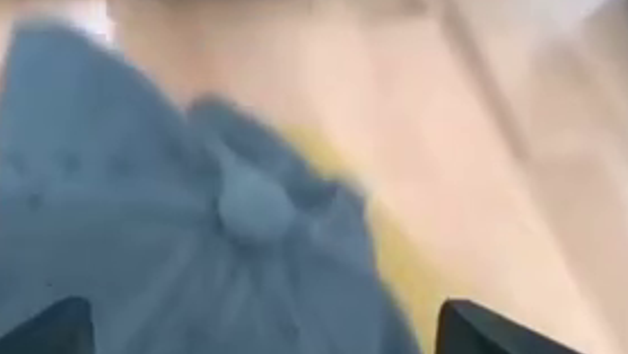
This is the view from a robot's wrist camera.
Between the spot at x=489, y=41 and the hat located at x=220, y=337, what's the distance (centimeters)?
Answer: 34.7 cm
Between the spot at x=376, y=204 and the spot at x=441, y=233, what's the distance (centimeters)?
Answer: 3.4 cm
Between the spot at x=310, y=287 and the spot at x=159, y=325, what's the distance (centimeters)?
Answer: 3.4 cm
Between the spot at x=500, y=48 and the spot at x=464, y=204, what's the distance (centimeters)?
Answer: 11.9 cm
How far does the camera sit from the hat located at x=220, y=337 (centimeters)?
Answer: 14.6 cm
